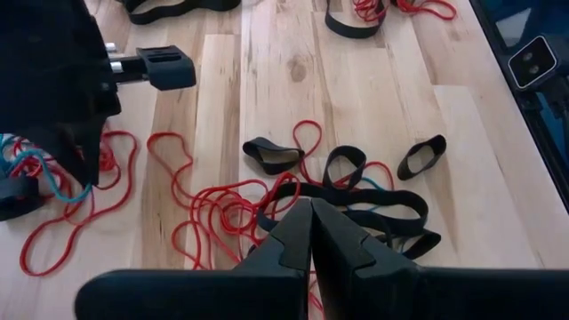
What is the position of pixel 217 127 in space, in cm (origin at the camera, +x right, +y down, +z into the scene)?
(-7.0, -3.5, 29.1)

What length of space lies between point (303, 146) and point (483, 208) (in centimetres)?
18.2

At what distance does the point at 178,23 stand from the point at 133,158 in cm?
18.2

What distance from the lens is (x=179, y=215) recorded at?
253 mm

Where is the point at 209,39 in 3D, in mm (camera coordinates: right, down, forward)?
(-91, -146, 340)

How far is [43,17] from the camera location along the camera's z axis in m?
0.14

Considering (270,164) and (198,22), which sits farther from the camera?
(198,22)

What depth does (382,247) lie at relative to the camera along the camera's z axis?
6.8cm

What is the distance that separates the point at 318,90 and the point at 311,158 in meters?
0.08

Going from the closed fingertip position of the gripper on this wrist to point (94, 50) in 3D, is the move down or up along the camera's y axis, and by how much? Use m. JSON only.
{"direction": "up", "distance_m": 0.088}

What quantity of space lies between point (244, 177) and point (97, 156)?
0.12m

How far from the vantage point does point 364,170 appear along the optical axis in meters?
0.28

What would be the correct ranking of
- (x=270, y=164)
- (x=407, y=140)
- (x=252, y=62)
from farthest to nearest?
1. (x=252, y=62)
2. (x=407, y=140)
3. (x=270, y=164)

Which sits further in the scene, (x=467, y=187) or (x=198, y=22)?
(x=198, y=22)

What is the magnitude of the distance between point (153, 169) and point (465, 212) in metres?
0.30

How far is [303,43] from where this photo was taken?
1.134ft

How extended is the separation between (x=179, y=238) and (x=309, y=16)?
30.4 cm

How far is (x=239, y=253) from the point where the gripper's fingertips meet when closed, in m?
0.15

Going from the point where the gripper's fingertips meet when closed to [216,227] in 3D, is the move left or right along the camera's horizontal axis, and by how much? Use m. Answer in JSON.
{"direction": "left", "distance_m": 0.071}

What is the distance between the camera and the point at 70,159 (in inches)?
8.33

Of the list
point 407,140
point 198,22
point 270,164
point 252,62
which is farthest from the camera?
point 198,22

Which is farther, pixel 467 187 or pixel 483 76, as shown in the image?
pixel 483 76

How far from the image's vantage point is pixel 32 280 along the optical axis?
0.741 ft

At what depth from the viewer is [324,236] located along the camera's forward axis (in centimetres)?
8.1

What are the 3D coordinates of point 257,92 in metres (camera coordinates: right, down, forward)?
(-0.031, -0.075, 0.312)

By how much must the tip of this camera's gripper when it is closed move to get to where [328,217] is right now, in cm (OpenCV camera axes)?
(0.3, -0.3, -2.3)

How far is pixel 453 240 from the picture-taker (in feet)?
0.85
